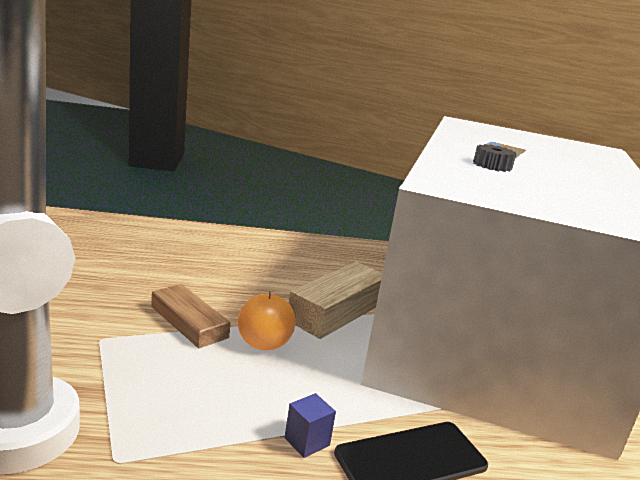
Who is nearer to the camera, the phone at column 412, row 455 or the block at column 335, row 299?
the phone
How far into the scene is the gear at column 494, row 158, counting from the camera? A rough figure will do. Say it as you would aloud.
seven hundred thirty-seven millimetres
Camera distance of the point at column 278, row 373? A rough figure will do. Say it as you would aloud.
seven hundred eighteen millimetres
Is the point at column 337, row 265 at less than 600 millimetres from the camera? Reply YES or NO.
NO
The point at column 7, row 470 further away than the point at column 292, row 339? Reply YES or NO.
NO
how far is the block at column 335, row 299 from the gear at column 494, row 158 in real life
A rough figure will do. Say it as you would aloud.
two hundred seventy-two millimetres
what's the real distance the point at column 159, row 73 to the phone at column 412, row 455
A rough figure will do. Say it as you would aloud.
three thousand two hundred eight millimetres
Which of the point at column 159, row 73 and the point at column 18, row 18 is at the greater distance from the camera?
the point at column 159, row 73
